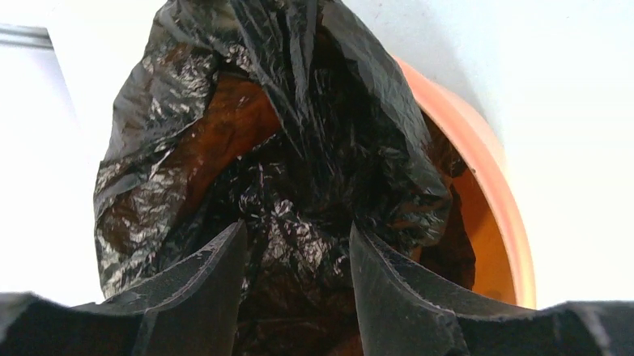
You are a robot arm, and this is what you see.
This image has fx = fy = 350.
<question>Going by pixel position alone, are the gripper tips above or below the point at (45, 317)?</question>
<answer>In the picture, the gripper tips are above the point at (45, 317).</answer>
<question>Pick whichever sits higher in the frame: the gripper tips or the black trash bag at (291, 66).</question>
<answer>In the frame, the black trash bag at (291, 66) appears higher than the gripper tips.</answer>
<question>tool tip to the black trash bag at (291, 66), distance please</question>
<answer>Measured at the fingertips, my distance to the black trash bag at (291, 66) is 2.9 in.</answer>
